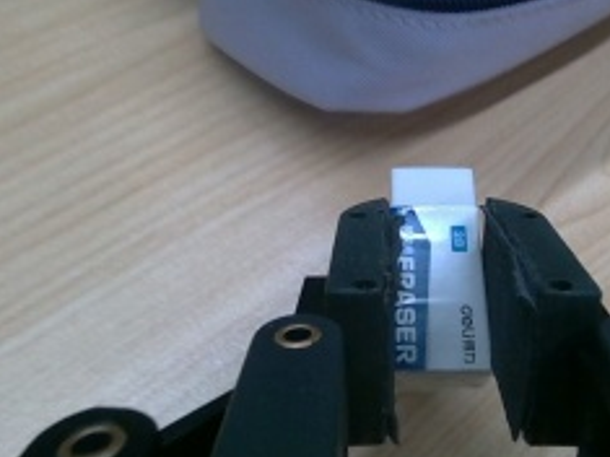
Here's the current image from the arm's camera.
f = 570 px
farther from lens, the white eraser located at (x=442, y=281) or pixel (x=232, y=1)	pixel (x=232, y=1)
